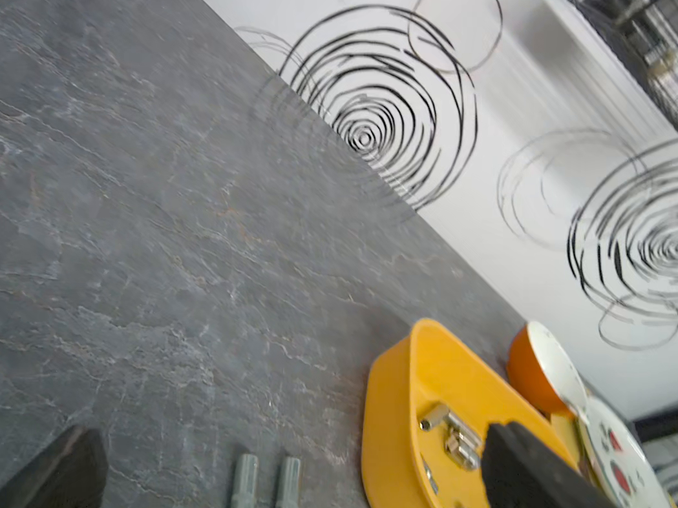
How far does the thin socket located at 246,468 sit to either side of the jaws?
2.7 centimetres left, approximately.
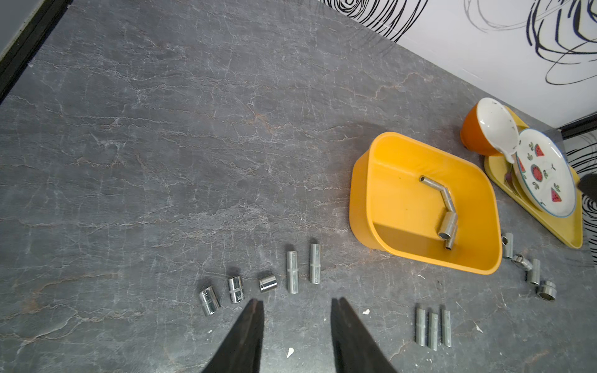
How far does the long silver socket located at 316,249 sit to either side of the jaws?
2.7 centimetres right, approximately.
